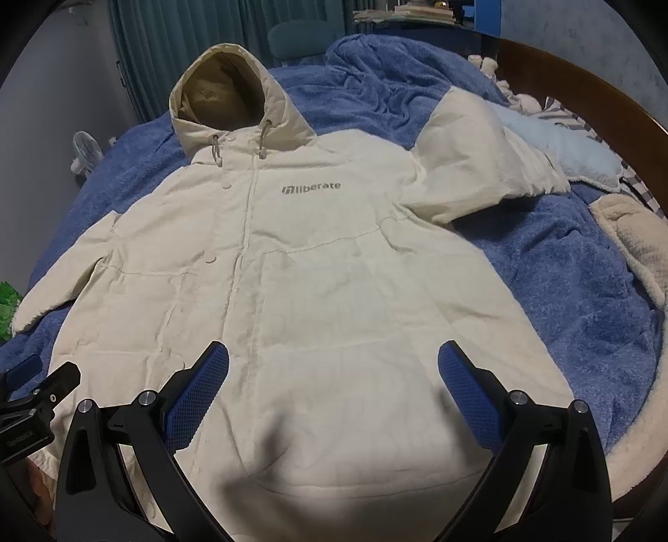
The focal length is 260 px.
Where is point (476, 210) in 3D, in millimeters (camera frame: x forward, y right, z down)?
(240, 152, -69)

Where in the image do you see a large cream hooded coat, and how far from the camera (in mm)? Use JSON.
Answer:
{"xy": [326, 292], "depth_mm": 228}

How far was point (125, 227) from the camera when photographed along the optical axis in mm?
341

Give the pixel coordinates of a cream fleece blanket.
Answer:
[631, 246]

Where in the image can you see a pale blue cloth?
(560, 150)

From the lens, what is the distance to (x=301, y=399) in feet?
0.498

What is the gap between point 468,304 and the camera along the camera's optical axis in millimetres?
180

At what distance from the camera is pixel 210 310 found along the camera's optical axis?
9.02 inches

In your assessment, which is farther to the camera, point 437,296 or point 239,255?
point 239,255

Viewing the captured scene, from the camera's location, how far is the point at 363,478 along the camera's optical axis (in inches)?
4.07

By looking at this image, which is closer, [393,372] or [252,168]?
[393,372]

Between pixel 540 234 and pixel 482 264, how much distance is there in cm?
13.5

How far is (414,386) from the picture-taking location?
142 millimetres

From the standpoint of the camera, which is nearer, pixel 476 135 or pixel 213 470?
pixel 213 470

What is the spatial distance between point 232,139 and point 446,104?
0.372 metres

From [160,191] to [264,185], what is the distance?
226mm

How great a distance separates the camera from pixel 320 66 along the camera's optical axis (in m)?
0.707

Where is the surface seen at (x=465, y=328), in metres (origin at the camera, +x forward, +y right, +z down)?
(0.168, 0.096, 0.040)

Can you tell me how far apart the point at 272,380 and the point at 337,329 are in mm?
62

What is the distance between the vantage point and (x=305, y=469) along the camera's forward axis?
11.0cm

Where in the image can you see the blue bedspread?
[564, 271]
